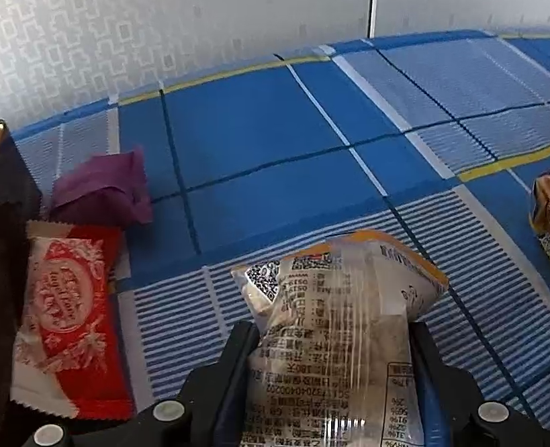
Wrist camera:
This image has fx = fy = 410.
Say the depth of the spot at pixel (2, 335). Answer in a sentence.
Answer:
The depth is 4.9 in.
between the spot at pixel (72, 314) and the spot at pixel (487, 20) which is further from camera
Answer in a sentence.
Answer:
It's the spot at pixel (487, 20).
Which is closest to the camera between the spot at pixel (169, 188) and the spot at pixel (444, 253)? Tell me briefly.
Answer:
The spot at pixel (444, 253), by the look of it.
Who's closer to the camera, the spot at pixel (202, 178) or the spot at pixel (397, 284)? Tell me briefly.
Answer:
The spot at pixel (397, 284), by the look of it.
